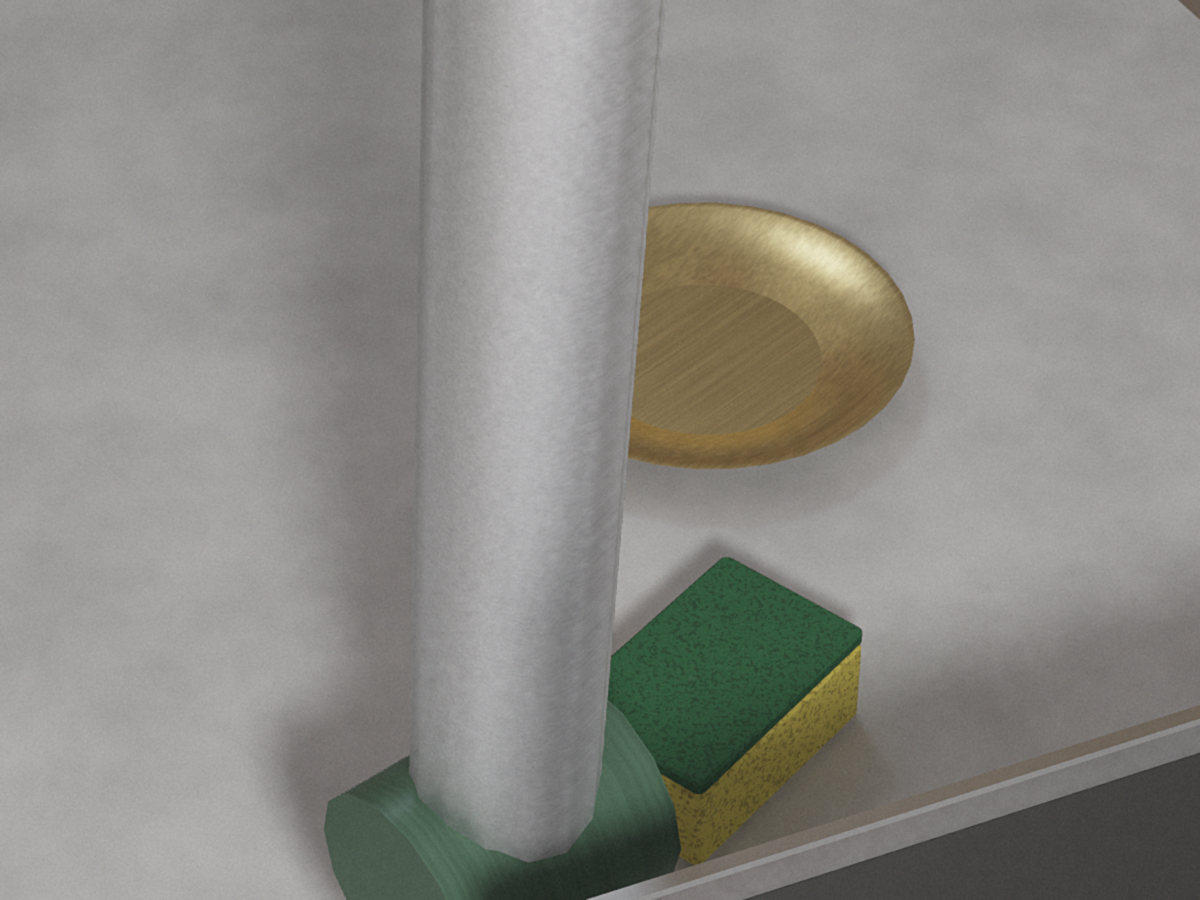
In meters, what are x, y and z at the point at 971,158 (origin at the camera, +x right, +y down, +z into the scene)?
(0.153, -0.120, 1.360)

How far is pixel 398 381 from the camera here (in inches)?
49.46

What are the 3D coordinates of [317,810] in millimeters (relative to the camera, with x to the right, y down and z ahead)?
(-93, 119, 1095)

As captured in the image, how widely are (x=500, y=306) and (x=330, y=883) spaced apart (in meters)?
0.37

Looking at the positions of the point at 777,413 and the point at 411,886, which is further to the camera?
the point at 777,413

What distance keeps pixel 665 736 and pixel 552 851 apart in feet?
0.56

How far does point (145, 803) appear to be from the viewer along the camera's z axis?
1.10 m

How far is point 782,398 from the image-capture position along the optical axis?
1.24m

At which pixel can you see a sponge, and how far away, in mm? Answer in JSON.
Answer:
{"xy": [734, 695], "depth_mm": 1077}

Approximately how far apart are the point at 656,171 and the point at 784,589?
0.958ft

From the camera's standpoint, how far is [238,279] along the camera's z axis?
1302 millimetres

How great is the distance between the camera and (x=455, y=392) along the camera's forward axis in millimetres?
774

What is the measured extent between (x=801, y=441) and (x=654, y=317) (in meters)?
0.10

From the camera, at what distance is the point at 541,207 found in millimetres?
725

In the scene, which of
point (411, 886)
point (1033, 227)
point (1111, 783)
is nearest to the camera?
point (1111, 783)

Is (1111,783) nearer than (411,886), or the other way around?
(1111,783)

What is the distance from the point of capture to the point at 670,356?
1.26 meters

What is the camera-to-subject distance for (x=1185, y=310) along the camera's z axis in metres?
1.29
